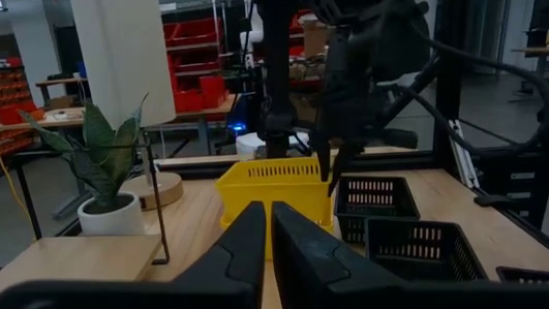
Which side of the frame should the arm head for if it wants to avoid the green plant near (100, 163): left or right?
Right.
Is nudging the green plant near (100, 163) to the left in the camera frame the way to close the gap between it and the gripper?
No.
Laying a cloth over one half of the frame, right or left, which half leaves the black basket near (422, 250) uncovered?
Left.
